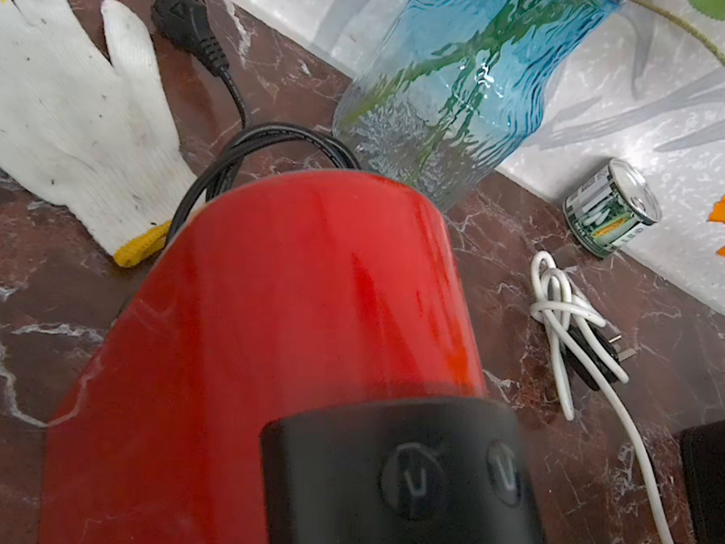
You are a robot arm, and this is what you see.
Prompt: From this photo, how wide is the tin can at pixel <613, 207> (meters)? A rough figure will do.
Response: Best guess: 0.09 m.

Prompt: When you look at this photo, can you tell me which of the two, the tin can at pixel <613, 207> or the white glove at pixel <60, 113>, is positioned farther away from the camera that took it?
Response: Probably the tin can.

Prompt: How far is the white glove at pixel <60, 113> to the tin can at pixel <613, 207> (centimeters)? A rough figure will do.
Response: approx 48 cm

